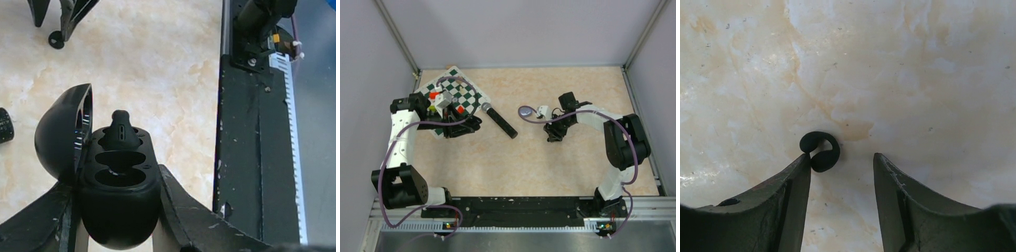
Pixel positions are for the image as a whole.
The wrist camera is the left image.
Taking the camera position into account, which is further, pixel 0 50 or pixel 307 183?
pixel 307 183

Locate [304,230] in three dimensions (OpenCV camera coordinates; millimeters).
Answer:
(176, 136, 494)

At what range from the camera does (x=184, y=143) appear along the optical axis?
497mm

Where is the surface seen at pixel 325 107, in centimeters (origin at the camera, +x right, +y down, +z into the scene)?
(26.0, -3.0, 64.1)

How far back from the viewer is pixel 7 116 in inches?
14.78

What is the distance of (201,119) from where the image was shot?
1.742 ft

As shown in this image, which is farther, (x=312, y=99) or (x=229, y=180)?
(x=312, y=99)

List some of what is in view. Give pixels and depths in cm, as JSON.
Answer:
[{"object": "black charging case", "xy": [120, 215], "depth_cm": 10.1}]

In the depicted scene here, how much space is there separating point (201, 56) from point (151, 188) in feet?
1.68

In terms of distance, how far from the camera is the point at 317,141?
0.59 metres

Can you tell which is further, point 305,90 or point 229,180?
point 305,90

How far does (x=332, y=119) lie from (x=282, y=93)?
0.10 metres

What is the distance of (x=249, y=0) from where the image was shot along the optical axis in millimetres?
620

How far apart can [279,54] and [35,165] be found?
1.558 feet

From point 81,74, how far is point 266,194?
0.30 meters

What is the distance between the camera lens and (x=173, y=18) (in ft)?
2.03

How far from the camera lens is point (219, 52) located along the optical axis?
2.033 feet

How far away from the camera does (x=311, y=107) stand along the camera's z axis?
62.9cm
